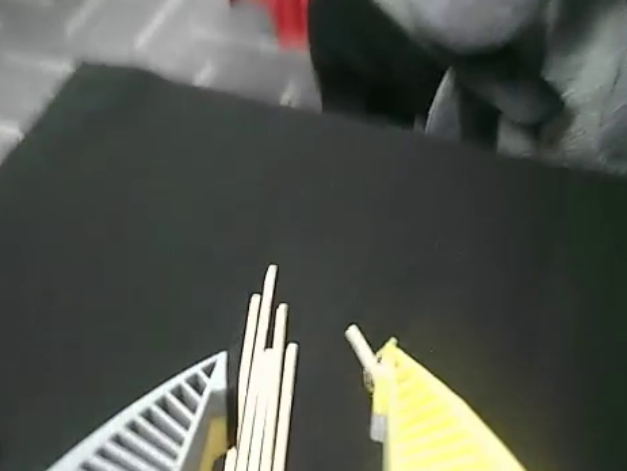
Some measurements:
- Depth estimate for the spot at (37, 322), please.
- 370 mm
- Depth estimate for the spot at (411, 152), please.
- 414 mm
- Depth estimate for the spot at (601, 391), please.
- 332 mm
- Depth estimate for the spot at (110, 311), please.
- 372 mm
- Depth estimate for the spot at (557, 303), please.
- 358 mm
